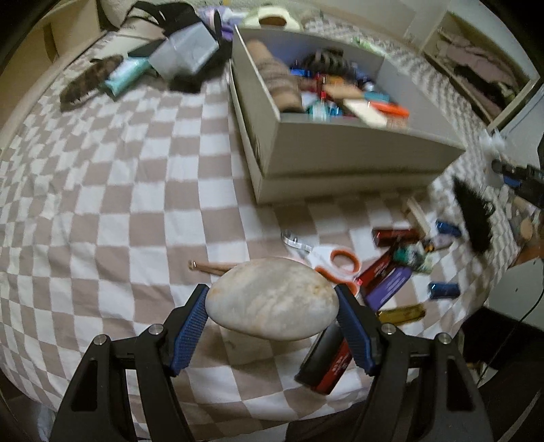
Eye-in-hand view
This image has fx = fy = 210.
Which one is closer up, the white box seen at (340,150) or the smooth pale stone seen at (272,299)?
the smooth pale stone
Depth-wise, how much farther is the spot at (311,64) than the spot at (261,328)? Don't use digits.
fifteen centimetres
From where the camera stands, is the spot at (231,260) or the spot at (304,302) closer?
the spot at (304,302)
